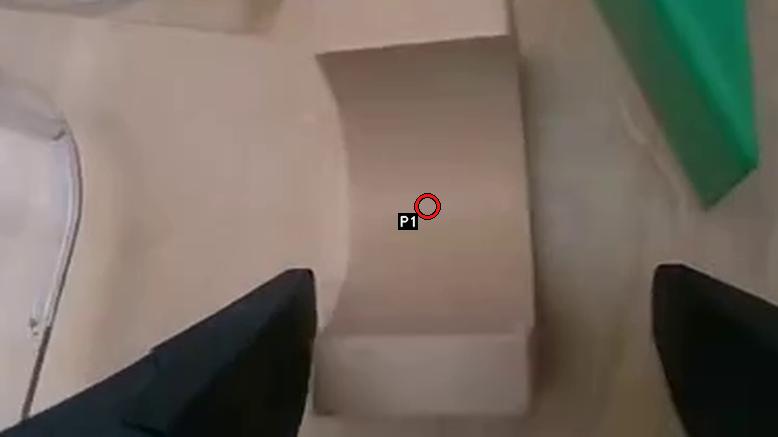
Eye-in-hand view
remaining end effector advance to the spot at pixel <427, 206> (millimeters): 6
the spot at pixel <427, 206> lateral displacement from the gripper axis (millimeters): 9 to the left
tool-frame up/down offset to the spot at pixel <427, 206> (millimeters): 15 up
